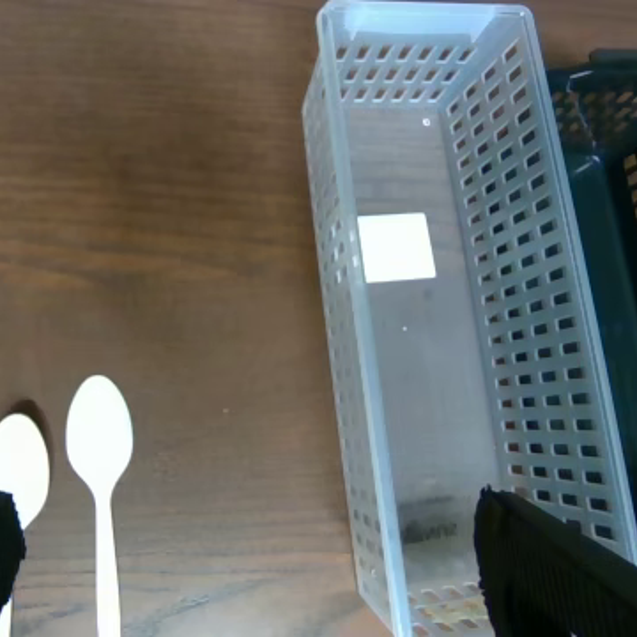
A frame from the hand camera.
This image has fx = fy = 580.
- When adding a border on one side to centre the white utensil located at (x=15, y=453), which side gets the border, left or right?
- Left.
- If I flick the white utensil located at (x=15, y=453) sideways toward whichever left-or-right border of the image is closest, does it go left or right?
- Left.
